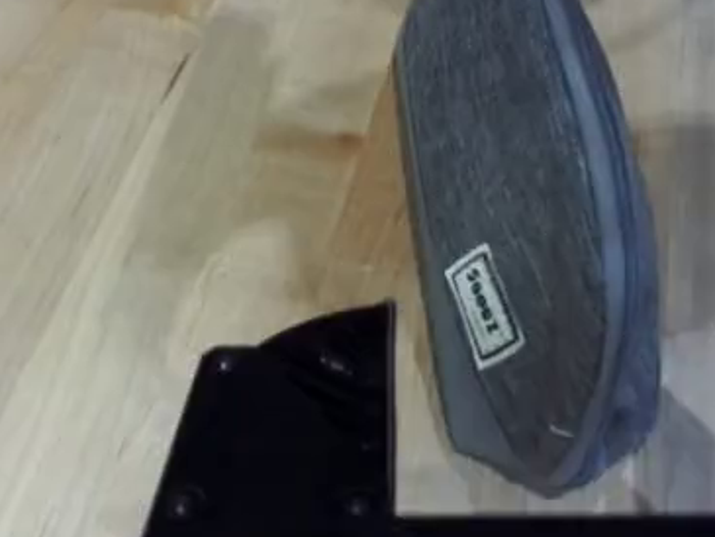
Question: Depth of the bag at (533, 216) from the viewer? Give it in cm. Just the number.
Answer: 21.5

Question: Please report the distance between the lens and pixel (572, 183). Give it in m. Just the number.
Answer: 0.198

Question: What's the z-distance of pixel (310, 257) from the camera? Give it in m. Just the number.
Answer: 0.285

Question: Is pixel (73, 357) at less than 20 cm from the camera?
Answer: no

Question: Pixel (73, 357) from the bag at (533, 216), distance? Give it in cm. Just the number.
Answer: 17.0

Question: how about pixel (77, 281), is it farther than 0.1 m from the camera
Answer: yes

